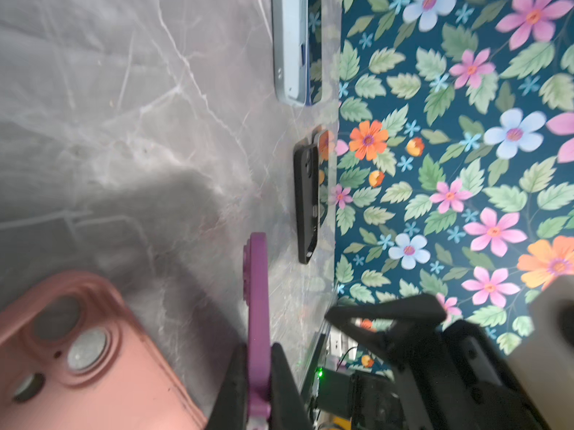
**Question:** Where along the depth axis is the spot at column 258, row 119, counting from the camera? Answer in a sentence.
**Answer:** From where the picture was taken, the spot at column 258, row 119 is about 8.1 in away.

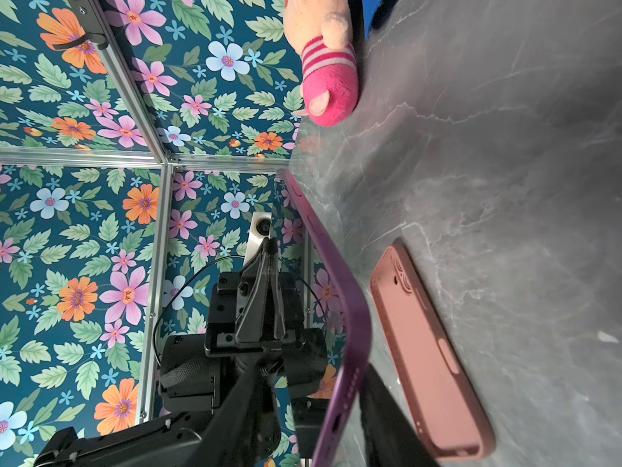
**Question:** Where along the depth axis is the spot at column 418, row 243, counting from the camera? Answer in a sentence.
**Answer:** From where the picture was taken, the spot at column 418, row 243 is about 8.9 in away.

